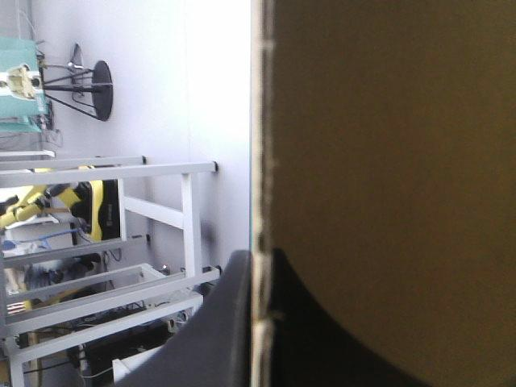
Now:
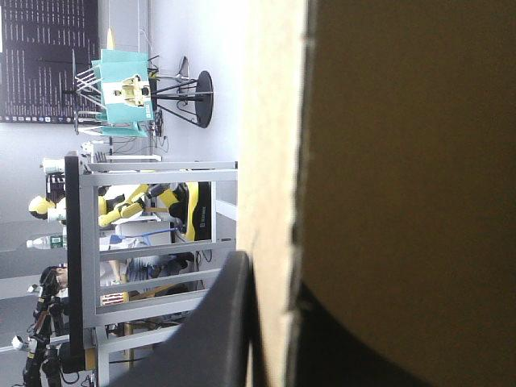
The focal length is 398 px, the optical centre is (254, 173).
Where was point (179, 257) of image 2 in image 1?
[84, 259]
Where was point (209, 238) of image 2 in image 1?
[118, 236]
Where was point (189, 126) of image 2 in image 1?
[86, 118]
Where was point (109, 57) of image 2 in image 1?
out of view
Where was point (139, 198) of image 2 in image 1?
[37, 199]
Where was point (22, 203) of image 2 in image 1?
out of view
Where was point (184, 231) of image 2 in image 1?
[88, 231]
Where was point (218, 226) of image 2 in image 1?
[127, 224]
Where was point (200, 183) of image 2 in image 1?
[105, 181]
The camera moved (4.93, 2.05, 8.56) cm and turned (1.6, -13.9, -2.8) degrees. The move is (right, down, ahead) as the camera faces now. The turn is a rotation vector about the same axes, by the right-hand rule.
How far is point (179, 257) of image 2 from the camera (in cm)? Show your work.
In image 1: (84, 259)
Lens distortion: small
Without the rotation = (84, 259) rotated by (-1.6, 13.9, 2.8) degrees = (185, 259)
Disparity in x = 185 - 179 = 6 px, too small to triangulate
Estimated depth ≈ 359.5 cm
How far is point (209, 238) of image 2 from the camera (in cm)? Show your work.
In image 1: (118, 236)
Lens distortion: small
Without the rotation = (118, 236) rotated by (-1.6, 13.9, 2.8) degrees = (216, 240)
Disparity in x = 216 - 209 = 7 px, too small to triangulate
Estimated depth ≈ 315.2 cm
